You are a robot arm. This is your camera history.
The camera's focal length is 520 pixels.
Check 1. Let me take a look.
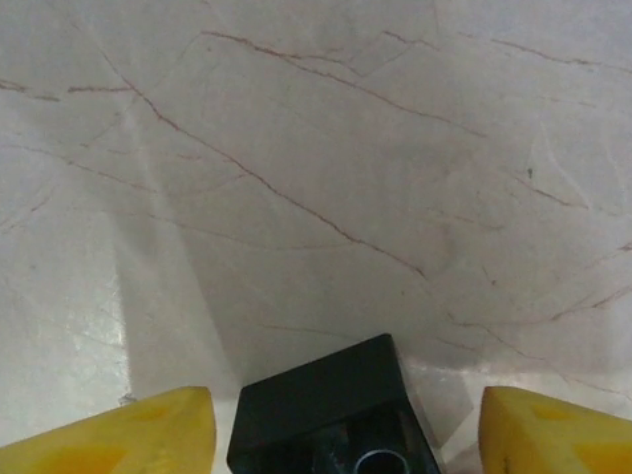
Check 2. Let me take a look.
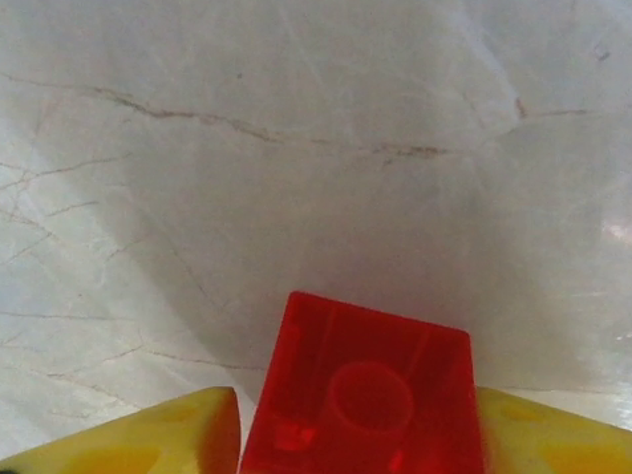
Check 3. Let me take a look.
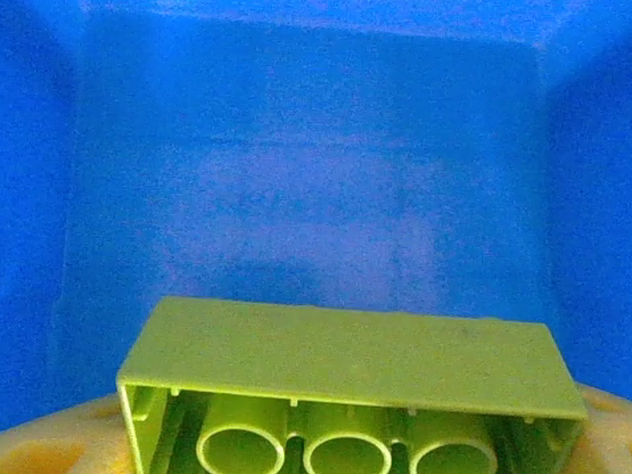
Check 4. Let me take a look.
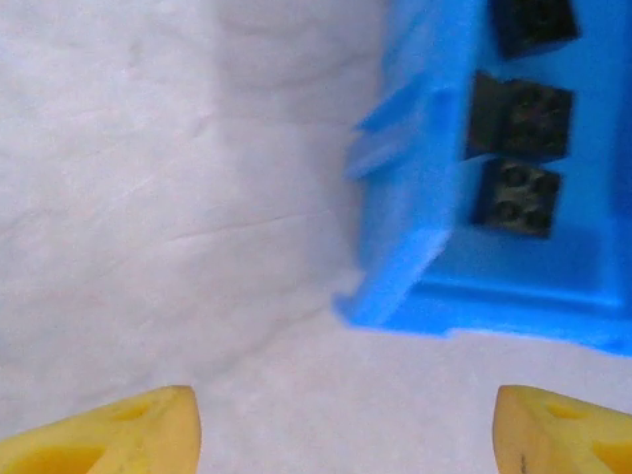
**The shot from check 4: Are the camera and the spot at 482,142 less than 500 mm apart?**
Yep

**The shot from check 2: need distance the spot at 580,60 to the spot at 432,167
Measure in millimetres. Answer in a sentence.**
The segment joining the spot at 580,60 and the spot at 432,167 has a length of 22 mm.

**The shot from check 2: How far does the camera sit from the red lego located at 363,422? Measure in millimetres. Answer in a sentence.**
The camera is separated from the red lego located at 363,422 by 74 mm.

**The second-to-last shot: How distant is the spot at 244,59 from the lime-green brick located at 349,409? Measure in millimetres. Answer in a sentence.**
The direct distance between the lime-green brick located at 349,409 and the spot at 244,59 works out to 96 mm.

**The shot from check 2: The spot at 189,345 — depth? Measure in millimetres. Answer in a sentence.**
The distance from the camera to the spot at 189,345 comes out to 102 mm.

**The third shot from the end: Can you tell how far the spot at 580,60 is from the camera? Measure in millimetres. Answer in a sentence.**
The camera is separated from the spot at 580,60 by 59 mm.

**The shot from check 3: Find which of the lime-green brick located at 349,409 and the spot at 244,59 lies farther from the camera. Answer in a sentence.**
Between the lime-green brick located at 349,409 and the spot at 244,59, the one lying at greater depth is the spot at 244,59.

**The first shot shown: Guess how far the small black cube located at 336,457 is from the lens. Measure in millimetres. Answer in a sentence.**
Along the camera's viewing axis, the small black cube located at 336,457 is 85 mm out.

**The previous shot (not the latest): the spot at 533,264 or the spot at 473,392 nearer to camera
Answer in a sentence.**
For the spot at 533,264 versus the spot at 473,392, closer to the camera is the spot at 473,392.

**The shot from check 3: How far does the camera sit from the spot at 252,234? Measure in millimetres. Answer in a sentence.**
The spot at 252,234 appears at a camera distance of 131 mm.

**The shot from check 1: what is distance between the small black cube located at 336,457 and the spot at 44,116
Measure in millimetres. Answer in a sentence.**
The small black cube located at 336,457 and the spot at 44,116 are 73 mm apart.

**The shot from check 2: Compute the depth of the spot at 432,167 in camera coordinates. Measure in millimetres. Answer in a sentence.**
The spot at 432,167 sits 71 mm from the camera.

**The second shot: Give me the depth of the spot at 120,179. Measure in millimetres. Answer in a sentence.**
From the lens, the spot at 120,179 is about 81 mm away.

